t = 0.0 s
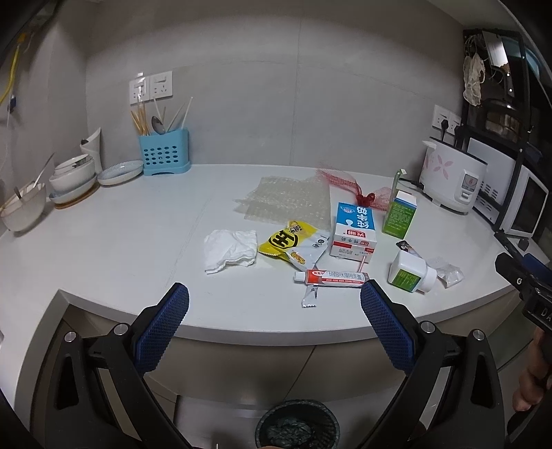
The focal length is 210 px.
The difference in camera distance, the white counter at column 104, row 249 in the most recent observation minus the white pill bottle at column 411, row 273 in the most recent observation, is 0.050 m.
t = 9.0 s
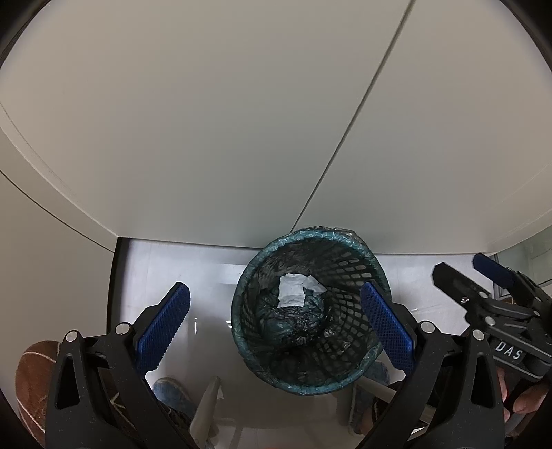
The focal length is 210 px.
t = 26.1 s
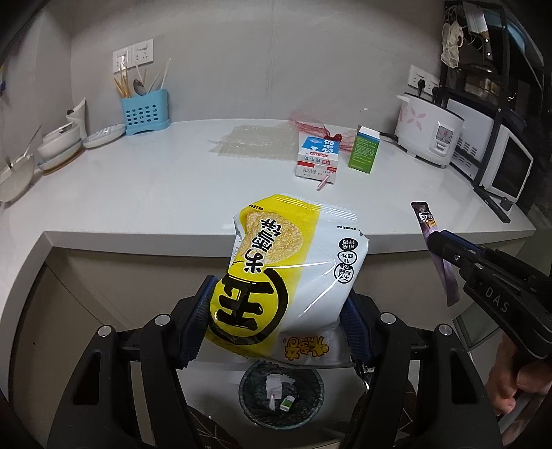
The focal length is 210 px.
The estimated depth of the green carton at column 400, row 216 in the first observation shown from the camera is 0.339 m.
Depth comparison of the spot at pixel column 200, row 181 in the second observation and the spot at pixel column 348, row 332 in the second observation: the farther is the spot at pixel column 348, row 332 in the second observation.
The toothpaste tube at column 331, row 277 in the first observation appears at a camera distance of 0.254 m.
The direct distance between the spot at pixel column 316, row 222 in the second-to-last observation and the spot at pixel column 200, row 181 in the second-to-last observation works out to 0.194 m.
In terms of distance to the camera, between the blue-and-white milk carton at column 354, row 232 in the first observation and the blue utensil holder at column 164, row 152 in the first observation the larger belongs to the blue utensil holder.
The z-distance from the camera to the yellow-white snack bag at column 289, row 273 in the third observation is 0.095 m.
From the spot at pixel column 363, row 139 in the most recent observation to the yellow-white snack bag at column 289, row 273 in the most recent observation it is 0.351 m.
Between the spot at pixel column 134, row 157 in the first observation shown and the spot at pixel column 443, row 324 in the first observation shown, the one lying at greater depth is the spot at pixel column 134, row 157 in the first observation shown.
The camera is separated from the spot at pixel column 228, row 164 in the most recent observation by 0.360 m.
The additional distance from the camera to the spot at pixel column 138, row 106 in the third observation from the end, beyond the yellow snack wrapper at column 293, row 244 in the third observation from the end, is 0.170 m.
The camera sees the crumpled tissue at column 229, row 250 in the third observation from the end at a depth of 0.288 m.
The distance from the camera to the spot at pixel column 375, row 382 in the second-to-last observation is 0.363 m.
